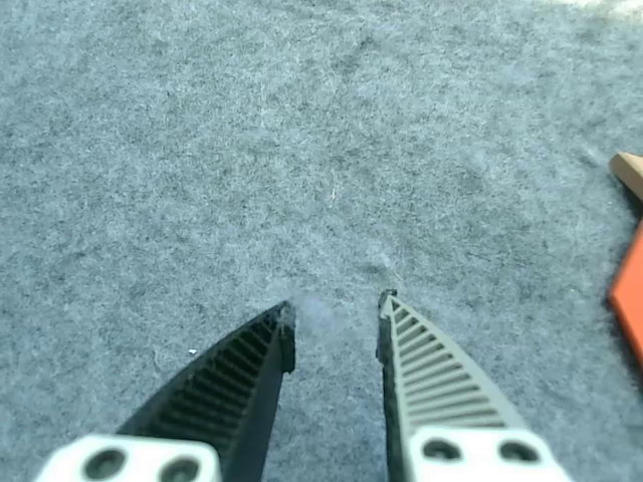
Estimate the camera's range to the grey bench at pixel x=202, y=151. Answer: 17.9 centimeters.
Estimate the camera's range to the point at x=162, y=355. Answer: 16.4 centimeters.
Estimate the camera's range to the point at x=224, y=447. Answer: 8.0 centimeters.
Estimate the camera's range to the point at x=284, y=414. Answer: 15.4 centimeters.
Estimate the camera's range to the point at x=235, y=171. Answer: 17.5 centimeters.
Estimate the camera's range to the point at x=409, y=366. Answer: 9.7 centimeters.
